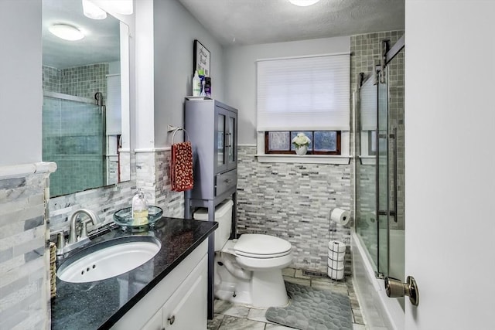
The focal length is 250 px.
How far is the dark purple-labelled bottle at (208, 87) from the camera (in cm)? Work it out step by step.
Edges: (207, 77), (207, 97)
Physical span ≈ 16.6 cm
Apparent span = 97 - 77 = 20 px
Distance from the camera = focal length · physical span / apparent span = 250 · 16.6 / 20 = 207.5 cm
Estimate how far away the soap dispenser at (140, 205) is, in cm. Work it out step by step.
Edges: (139, 190), (139, 225)
Physical span ≈ 19.3 cm
Apparent span = 225 - 190 = 35 px
Distance from the camera = focal length · physical span / apparent span = 250 · 19.3 / 35 = 137.9 cm
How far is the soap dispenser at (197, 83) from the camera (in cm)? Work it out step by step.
Edges: (196, 70), (196, 96)
Physical span ≈ 21.3 cm
Apparent span = 96 - 70 = 26 px
Distance from the camera = focal length · physical span / apparent span = 250 · 21.3 / 26 = 204.8 cm
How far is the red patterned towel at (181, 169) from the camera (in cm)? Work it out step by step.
Edges: (180, 142), (182, 191)
Physical span ≈ 34.6 cm
Apparent span = √((182 - 180)² + (191 - 142)²) = 49 px
Distance from the camera = focal length · physical span / apparent span = 250 · 34.6 / 49 = 176.5 cm
